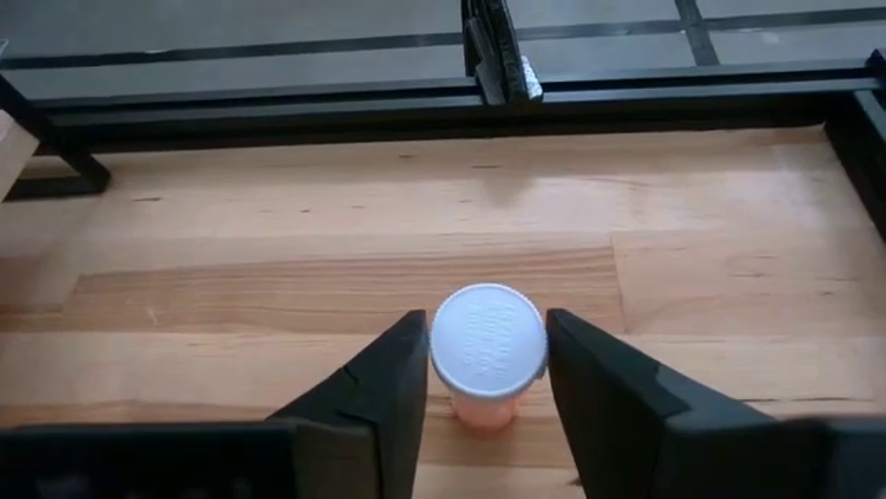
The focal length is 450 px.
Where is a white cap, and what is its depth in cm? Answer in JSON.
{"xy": [487, 330], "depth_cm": 9.8}
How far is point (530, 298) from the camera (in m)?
0.171
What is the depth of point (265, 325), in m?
0.175
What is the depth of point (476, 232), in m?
0.188
